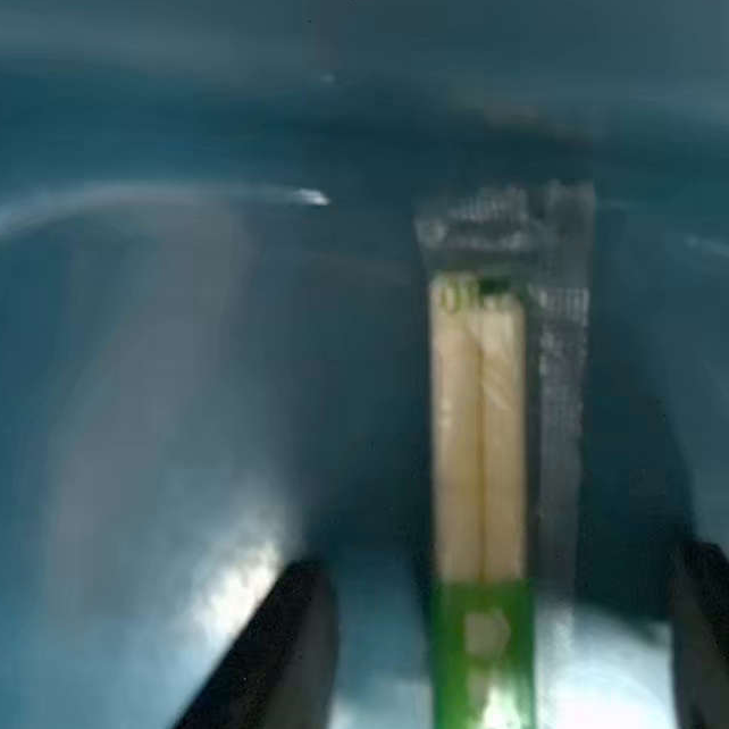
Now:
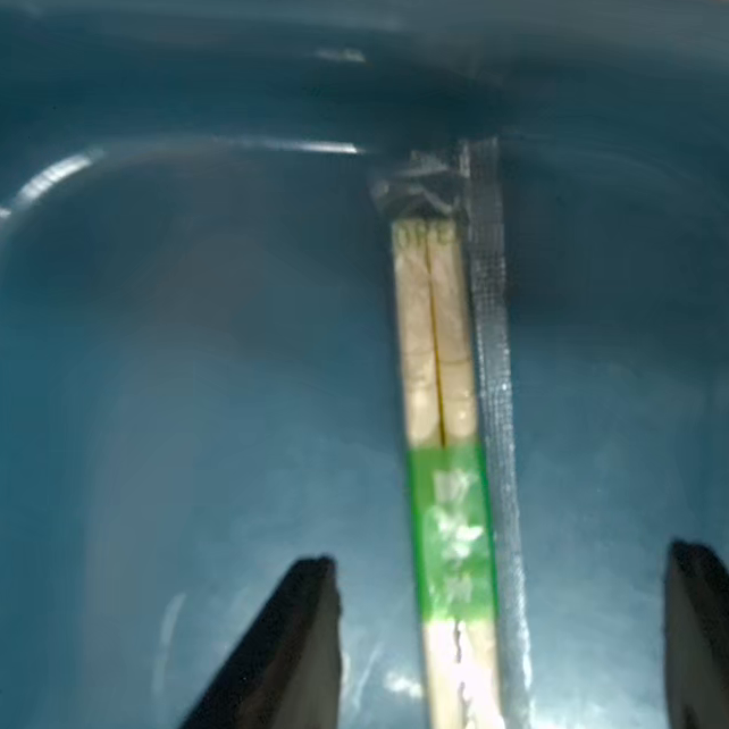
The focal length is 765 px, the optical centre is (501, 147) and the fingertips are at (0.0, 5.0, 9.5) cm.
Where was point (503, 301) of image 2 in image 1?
[579, 392]
